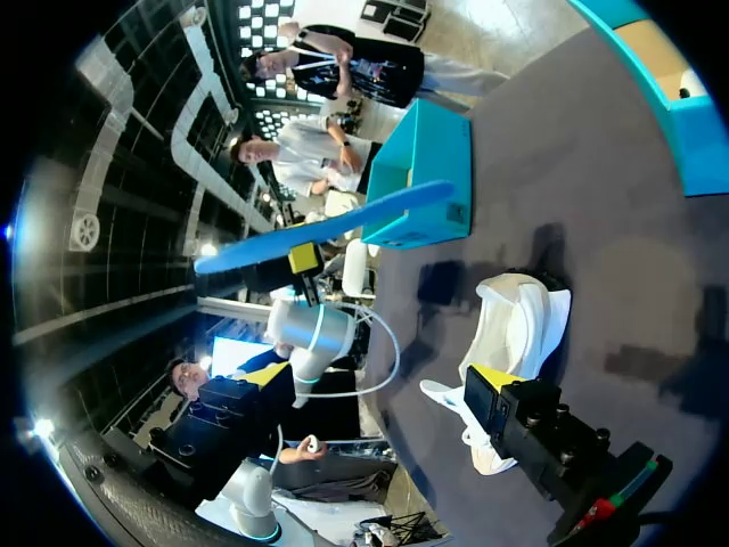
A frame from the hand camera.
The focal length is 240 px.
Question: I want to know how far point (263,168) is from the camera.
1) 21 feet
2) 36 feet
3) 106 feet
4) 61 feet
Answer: 1)

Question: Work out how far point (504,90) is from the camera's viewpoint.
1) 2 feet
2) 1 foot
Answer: 2)

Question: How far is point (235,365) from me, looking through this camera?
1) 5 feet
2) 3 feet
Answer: 1)

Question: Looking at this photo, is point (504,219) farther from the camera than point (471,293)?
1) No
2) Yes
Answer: 1)

